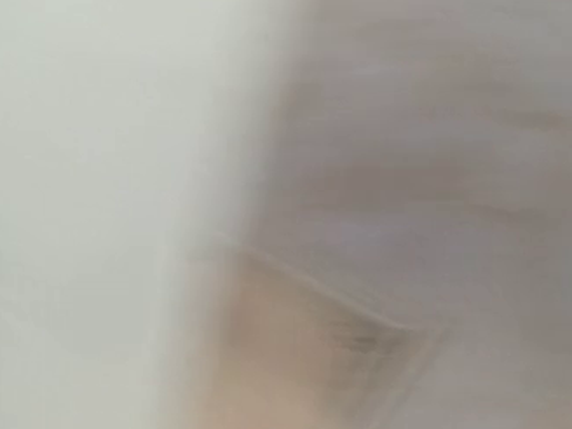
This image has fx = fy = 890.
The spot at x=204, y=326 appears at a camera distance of 19 inches.
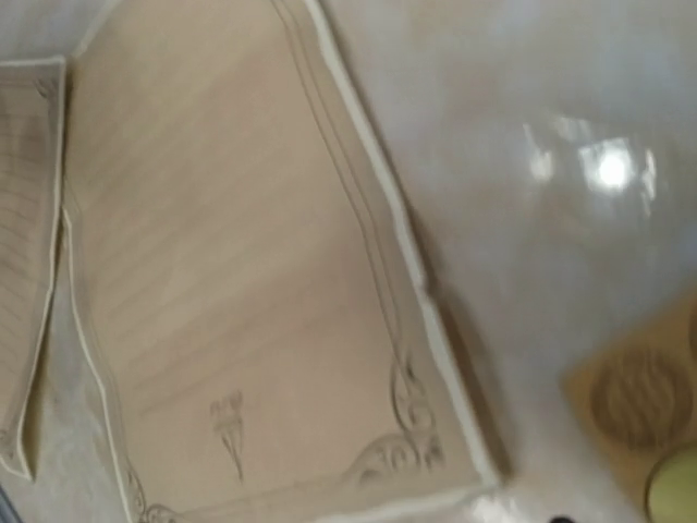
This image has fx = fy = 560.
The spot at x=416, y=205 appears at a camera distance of 6 inches.
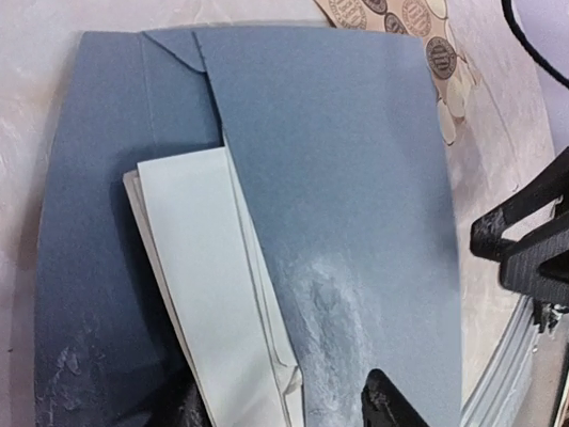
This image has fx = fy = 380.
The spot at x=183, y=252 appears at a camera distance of 3 inches.
